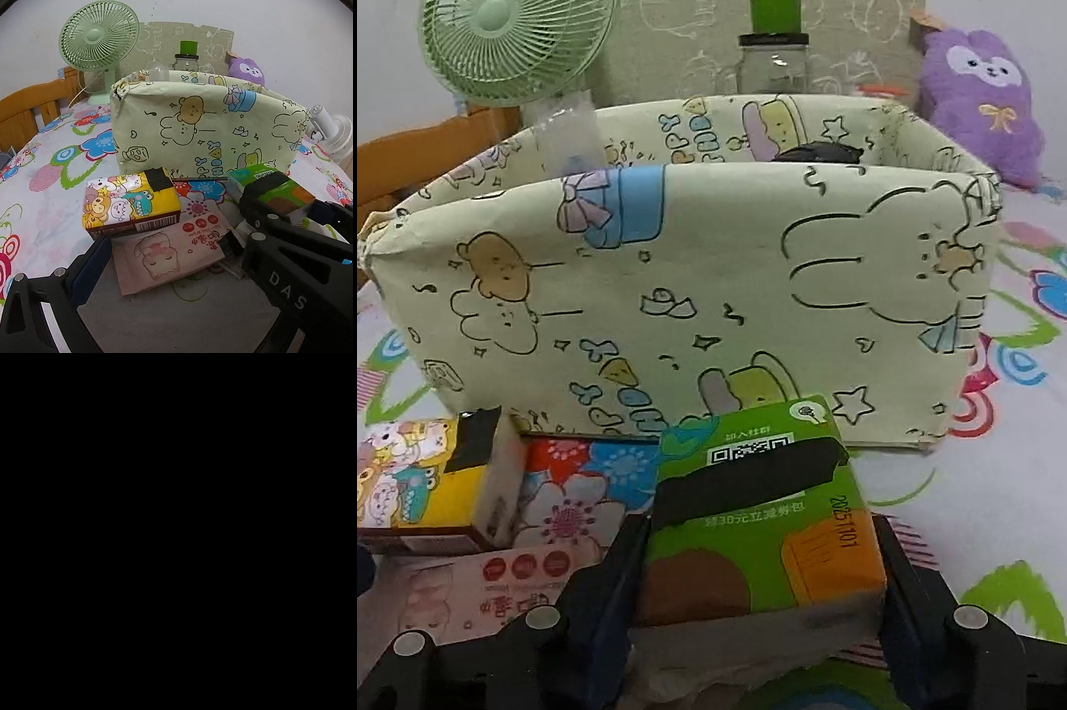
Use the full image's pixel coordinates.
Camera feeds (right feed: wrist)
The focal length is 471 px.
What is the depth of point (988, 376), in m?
0.186
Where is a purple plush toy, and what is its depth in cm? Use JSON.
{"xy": [980, 92], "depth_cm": 36.6}
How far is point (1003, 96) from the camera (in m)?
0.362
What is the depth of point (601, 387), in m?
0.144
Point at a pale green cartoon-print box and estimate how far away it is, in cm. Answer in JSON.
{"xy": [683, 283], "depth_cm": 11.5}
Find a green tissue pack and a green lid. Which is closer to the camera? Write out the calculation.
Green tissue pack: pixel (760, 495), depth: about 10.7 cm
Green lid: pixel (775, 13), depth: about 33.5 cm
Compare the depths: 10.7 < 33.5
Closer: green tissue pack
